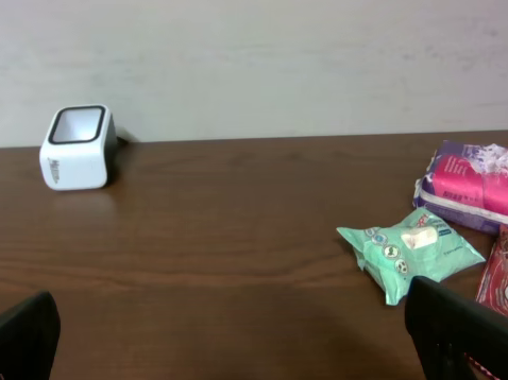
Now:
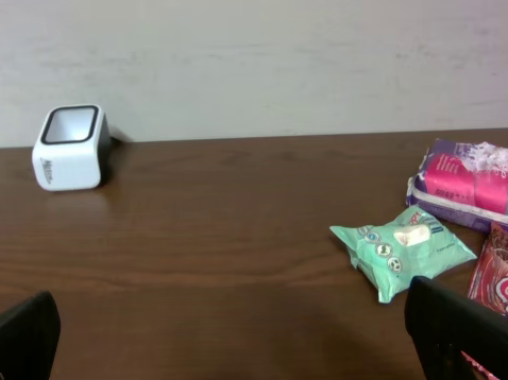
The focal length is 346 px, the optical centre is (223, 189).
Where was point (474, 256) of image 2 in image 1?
[483, 259]
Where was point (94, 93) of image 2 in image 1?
[100, 94]
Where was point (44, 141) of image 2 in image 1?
[51, 141]
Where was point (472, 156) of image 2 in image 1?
[481, 158]
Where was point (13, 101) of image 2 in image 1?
[21, 101]
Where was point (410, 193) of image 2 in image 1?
[418, 195]
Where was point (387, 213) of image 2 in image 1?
[394, 215]
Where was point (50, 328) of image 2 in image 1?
on the gripper
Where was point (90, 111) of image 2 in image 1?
[97, 112]
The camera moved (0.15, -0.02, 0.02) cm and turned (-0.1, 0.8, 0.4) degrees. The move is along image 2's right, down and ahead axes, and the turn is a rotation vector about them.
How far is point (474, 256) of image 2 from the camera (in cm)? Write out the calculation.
Same point in image 1: (483, 259)
Lens distortion: small
Without the rotation = (483, 259) rotated by (0.1, -0.8, -0.4) degrees = (476, 256)
Parallax in x = 476 - 474 = 2 px, too small to triangulate
Estimated depth ≈ 32.9 cm
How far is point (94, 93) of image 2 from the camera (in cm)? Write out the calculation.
Same point in image 1: (100, 94)
Lens distortion: small
Without the rotation = (100, 94) rotated by (0.1, -0.8, -0.4) degrees = (94, 94)
Parallax in y = 94 - 93 = 1 px, too small to triangulate
Estimated depth ≈ 57.0 cm
